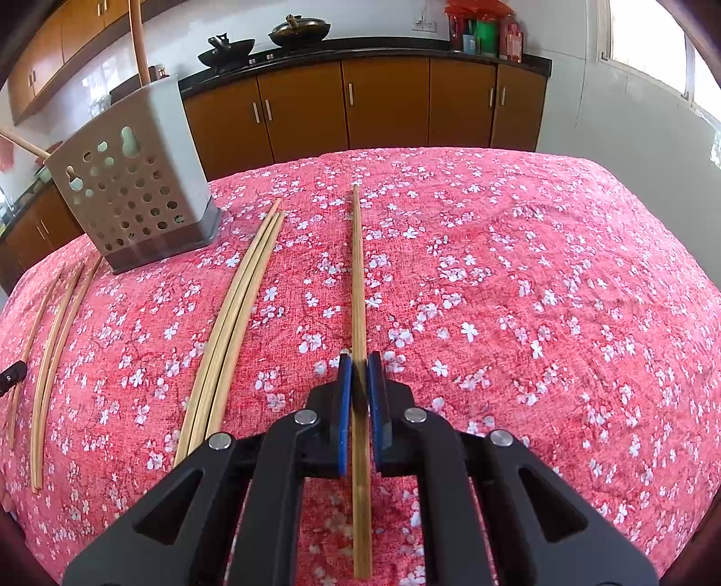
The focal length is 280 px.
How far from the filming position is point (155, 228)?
0.605 ft

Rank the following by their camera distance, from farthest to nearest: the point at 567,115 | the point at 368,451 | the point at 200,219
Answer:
the point at 567,115, the point at 200,219, the point at 368,451

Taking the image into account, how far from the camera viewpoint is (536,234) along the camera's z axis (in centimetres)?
19.6

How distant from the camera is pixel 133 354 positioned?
0.456 feet

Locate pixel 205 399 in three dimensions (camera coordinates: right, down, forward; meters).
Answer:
(-0.079, 0.054, 0.119)

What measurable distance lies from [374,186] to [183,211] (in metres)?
0.172

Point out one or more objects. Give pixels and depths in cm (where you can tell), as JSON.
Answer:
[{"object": "holder", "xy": [131, 180]}, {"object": "darker chopstick", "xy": [358, 270], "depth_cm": 17.1}]

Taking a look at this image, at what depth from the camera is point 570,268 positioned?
0.547 ft

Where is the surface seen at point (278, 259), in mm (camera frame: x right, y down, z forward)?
(-57, -23, 188)

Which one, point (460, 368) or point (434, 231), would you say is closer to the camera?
point (460, 368)

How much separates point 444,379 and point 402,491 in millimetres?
56

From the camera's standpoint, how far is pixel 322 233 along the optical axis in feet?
0.672

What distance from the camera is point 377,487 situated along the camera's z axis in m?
0.094

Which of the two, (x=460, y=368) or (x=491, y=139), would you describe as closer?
(x=460, y=368)

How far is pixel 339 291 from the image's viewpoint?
0.166m

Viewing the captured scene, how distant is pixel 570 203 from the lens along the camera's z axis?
23.0cm

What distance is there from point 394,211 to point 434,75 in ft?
4.294

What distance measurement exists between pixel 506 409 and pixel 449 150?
31.8 cm
